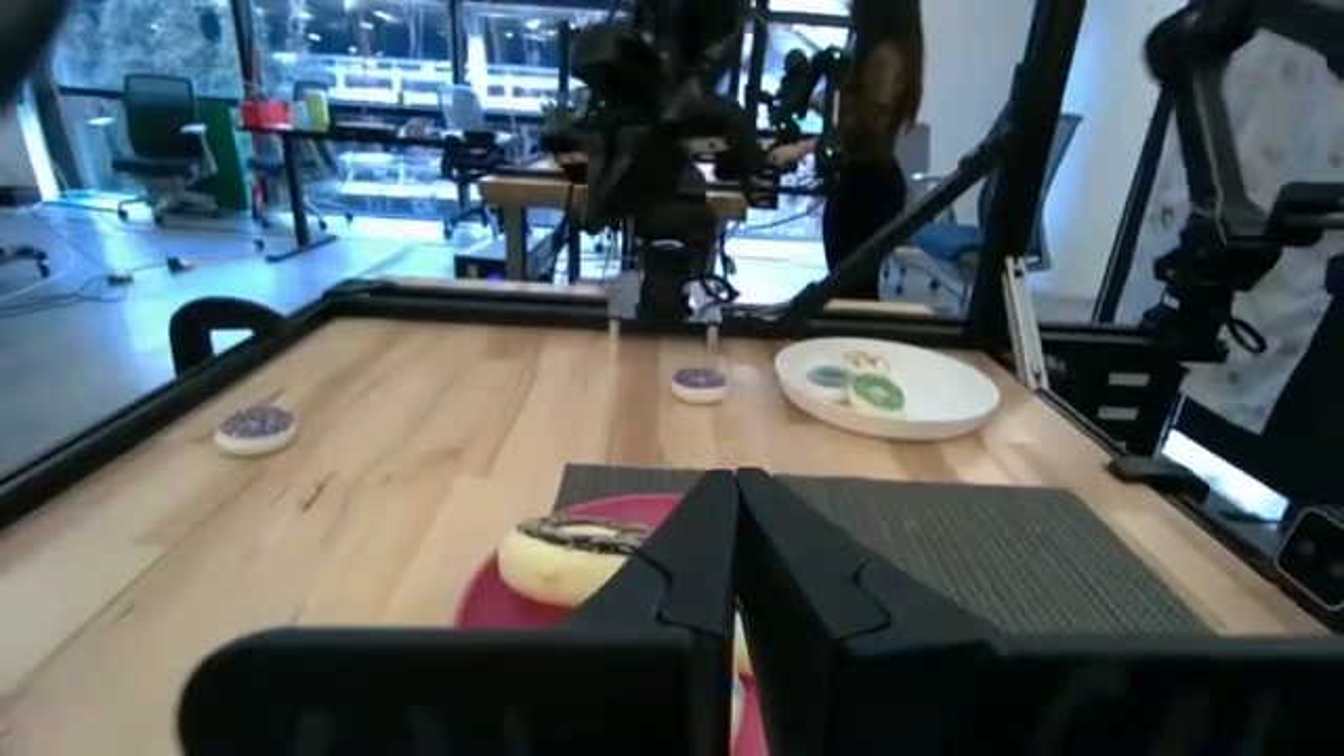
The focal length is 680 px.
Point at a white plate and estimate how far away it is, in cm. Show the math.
Location: (950, 389)
Edge pixels: (777, 372), (995, 408)
Apparent span = sqrt((995 - 777)^2 + (408 - 372)^2) = 221 px
True span ≈ 18.5 cm
Distance = focal length * true span / apparent span = 680 * 18.5 / 221 = 56.9 cm
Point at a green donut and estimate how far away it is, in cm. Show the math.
Location: (874, 387)
Edge pixels: (852, 378), (901, 403)
Apparent span = sqrt((901 - 852)^2 + (403 - 378)^2) = 55 px
True span ≈ 4.7 cm
Distance = focal length * true span / apparent span = 680 * 4.7 / 55 = 58.1 cm
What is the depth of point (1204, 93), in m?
0.731
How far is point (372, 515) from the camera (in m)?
0.405
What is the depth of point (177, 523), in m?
0.384
